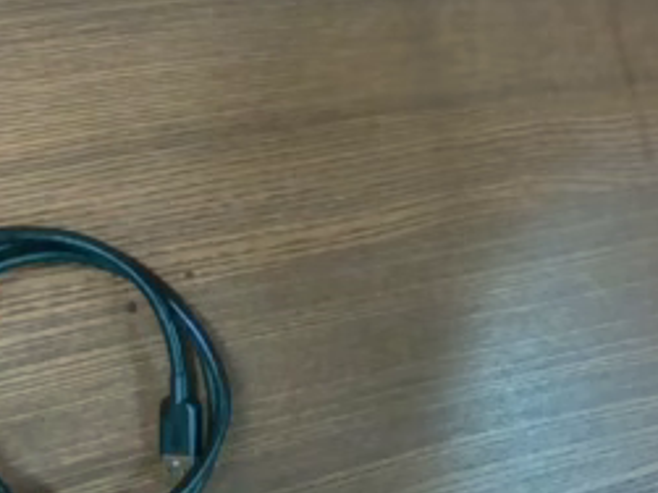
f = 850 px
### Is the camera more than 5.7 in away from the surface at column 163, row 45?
Yes

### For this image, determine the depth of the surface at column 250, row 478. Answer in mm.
303 mm

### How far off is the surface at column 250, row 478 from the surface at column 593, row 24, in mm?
269 mm

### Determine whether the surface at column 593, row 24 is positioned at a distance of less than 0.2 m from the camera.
No

